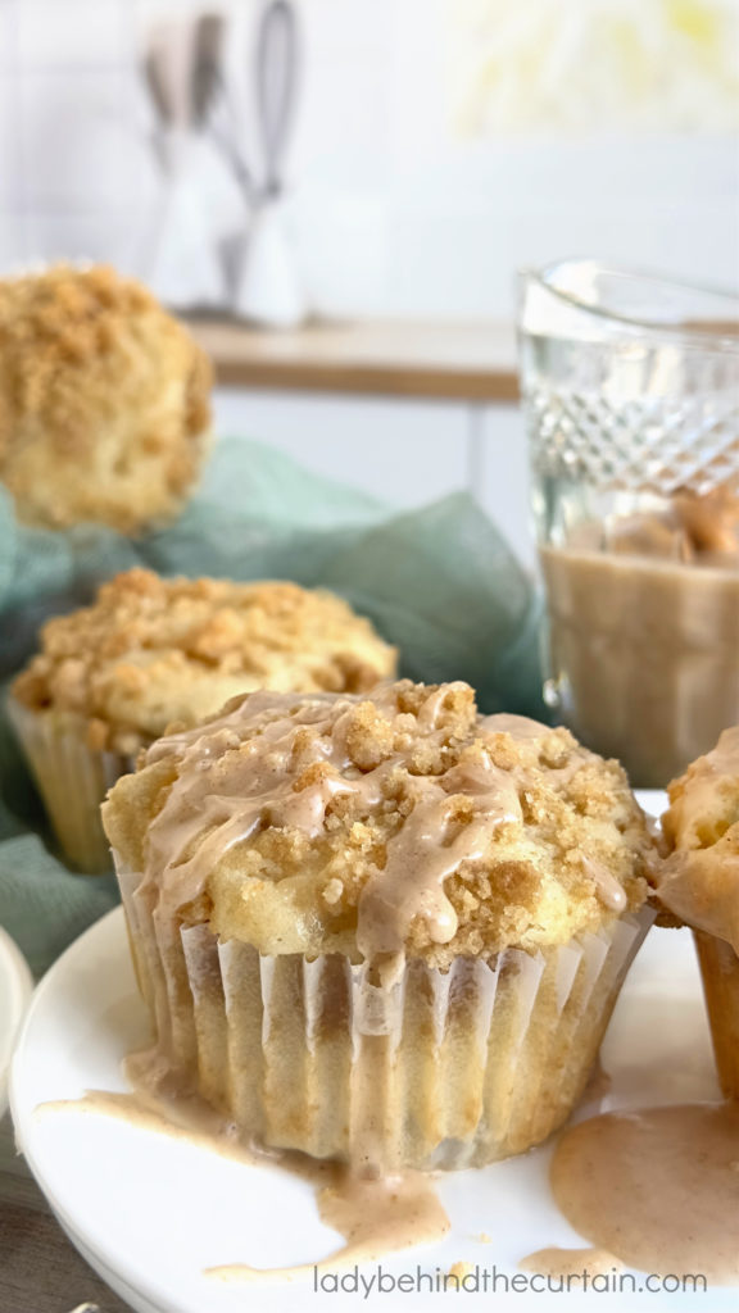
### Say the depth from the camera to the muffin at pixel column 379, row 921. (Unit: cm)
25.1 centimetres

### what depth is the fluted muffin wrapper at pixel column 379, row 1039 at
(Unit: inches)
10.4 inches

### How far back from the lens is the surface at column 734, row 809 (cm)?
26.8 centimetres

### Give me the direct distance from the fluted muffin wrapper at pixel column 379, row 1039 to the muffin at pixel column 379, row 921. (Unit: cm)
2.1 centimetres

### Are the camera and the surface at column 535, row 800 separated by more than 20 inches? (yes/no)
no

